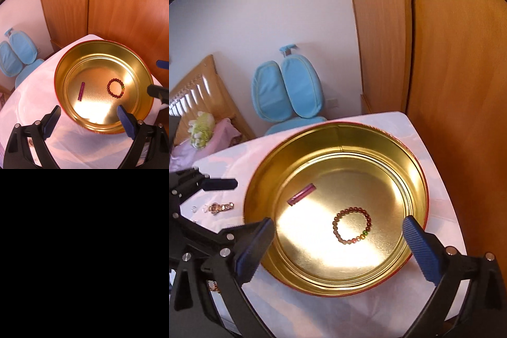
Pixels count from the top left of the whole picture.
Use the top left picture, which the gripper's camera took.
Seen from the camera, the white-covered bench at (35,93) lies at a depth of 242 mm.
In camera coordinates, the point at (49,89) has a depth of 248 mm.
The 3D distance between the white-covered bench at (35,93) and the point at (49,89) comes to 61 mm.
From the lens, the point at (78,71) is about 269 mm away.
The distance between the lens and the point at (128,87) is 241 mm.
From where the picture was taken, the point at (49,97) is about 238 mm away.
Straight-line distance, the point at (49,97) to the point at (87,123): 144 mm.
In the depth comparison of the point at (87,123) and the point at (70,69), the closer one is the point at (87,123).
